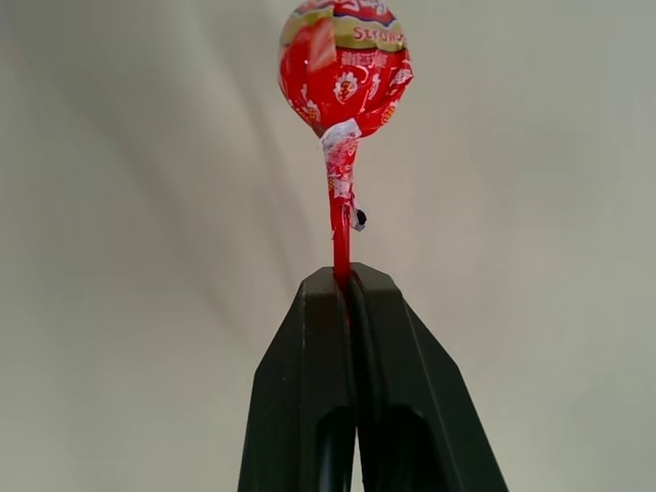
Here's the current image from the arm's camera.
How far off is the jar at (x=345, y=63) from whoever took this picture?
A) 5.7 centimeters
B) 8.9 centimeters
B) 8.9 centimeters

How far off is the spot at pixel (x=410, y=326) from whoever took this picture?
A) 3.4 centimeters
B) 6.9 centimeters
B) 6.9 centimeters

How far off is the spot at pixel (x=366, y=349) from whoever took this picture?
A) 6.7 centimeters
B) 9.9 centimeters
A) 6.7 centimeters

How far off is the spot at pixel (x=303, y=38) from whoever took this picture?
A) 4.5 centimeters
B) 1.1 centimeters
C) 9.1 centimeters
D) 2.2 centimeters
C) 9.1 centimeters

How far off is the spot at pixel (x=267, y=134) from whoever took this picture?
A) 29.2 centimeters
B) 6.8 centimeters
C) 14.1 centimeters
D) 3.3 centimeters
C) 14.1 centimeters

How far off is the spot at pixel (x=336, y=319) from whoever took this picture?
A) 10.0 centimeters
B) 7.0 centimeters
B) 7.0 centimeters

